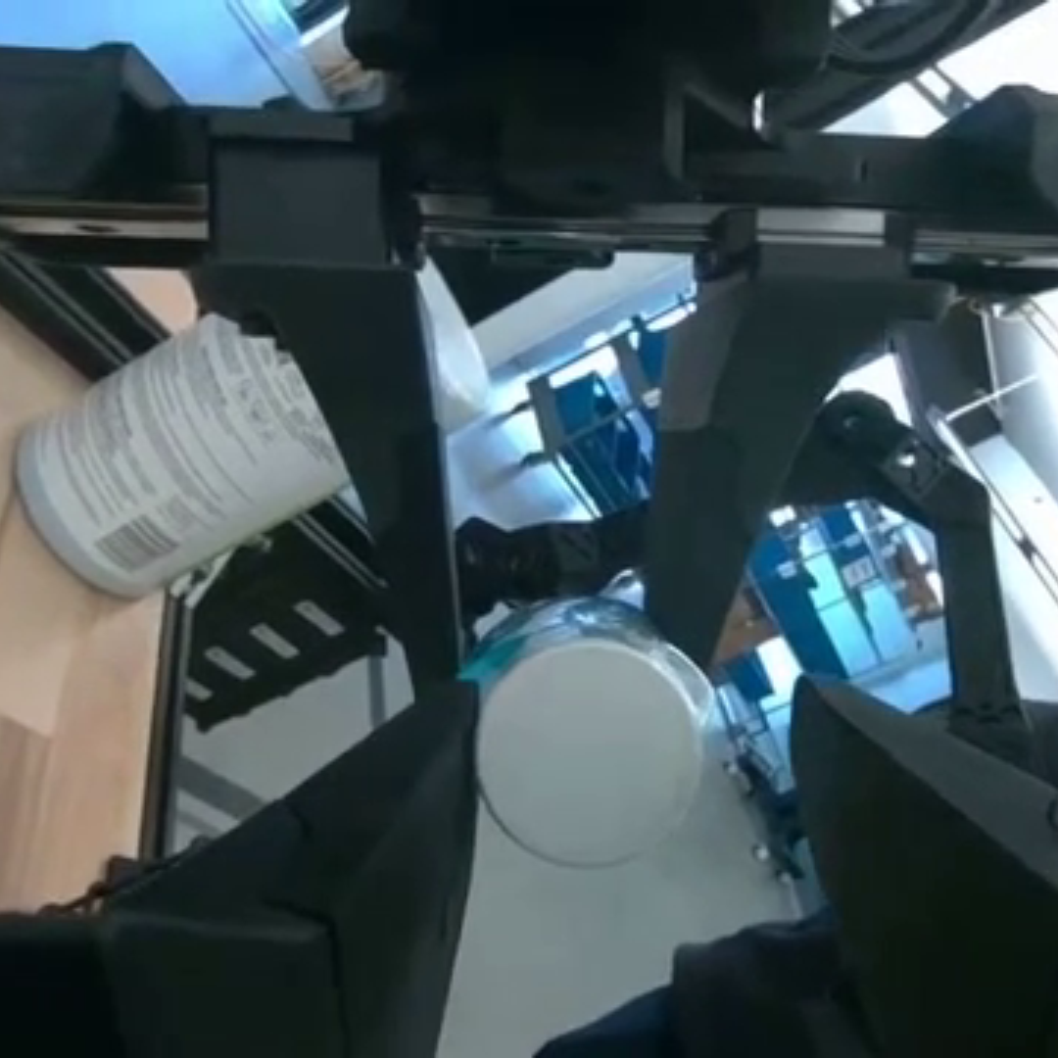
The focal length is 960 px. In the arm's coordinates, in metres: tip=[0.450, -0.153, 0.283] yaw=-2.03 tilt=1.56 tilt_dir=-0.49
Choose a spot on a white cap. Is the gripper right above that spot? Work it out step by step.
White cap: pixel (592, 750)
Spot straight below the gripper: (649, 704)
Offset right in the picture ≈ -0.005 m
Offset up in the picture ≈ -0.012 m
Picture right, in the arm's axes = (cos(yaw), sin(yaw)) = (cos(-2.03), sin(-2.03)) = (-0.443, -0.896)
Picture up, in the arm's axes = (-sin(yaw), cos(yaw)) = (0.896, -0.443)
Move = offset right · picture right + offset up · picture up = -0.005 · (-0.443, -0.896) + (-0.012) · (0.896, -0.443) = (-0.009, 0.010) m
Goal = tip + move = (0.450, -0.153) + (-0.009, 0.010) = (0.441, -0.143) m
Length of the move = √((-0.009)² + 0.010²) = 0.013 m
Lined up (within 0.02 m)? 0.013 < 0.02, so yes
